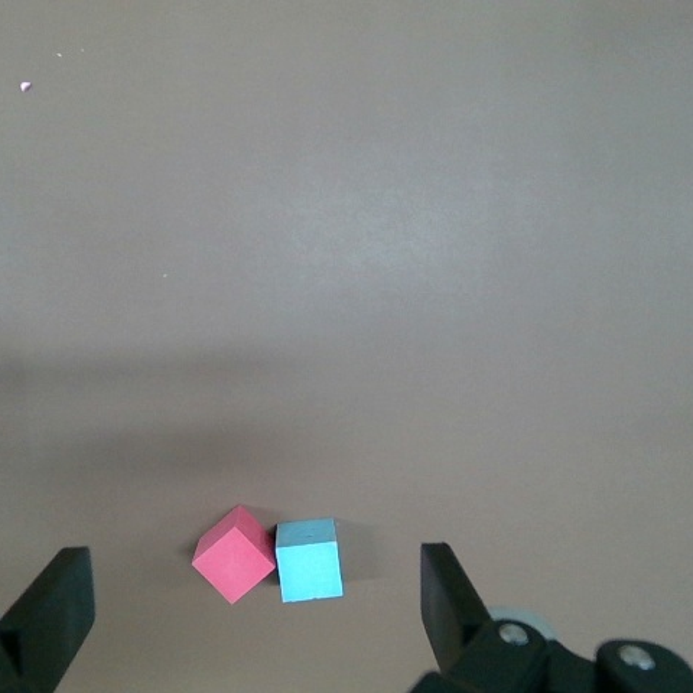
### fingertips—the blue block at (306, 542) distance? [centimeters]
I estimate 42.1 cm.

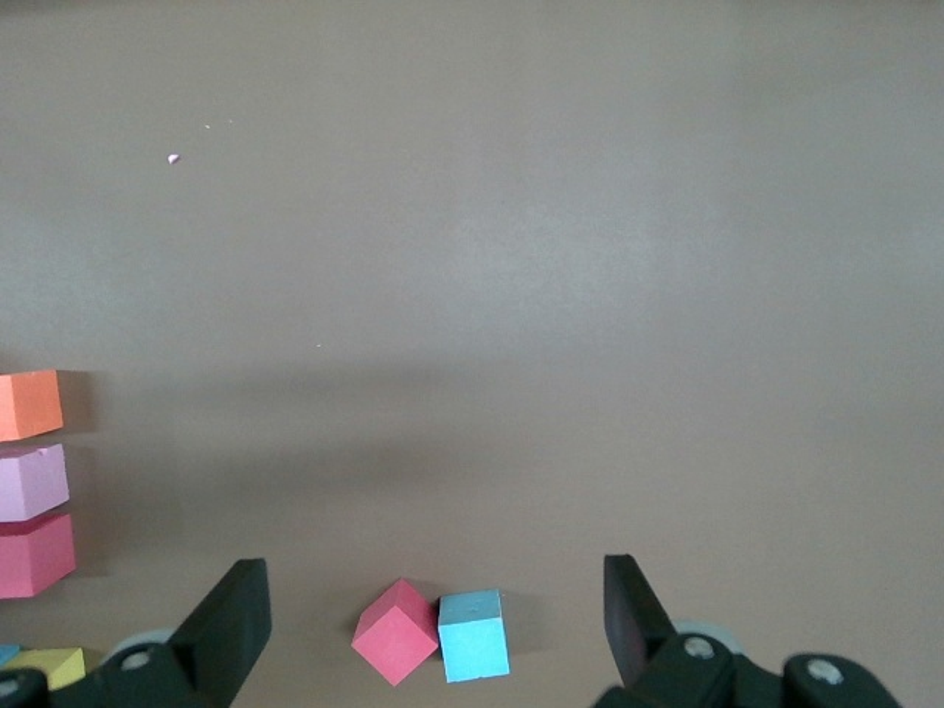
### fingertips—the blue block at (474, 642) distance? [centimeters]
I estimate 43.9 cm.

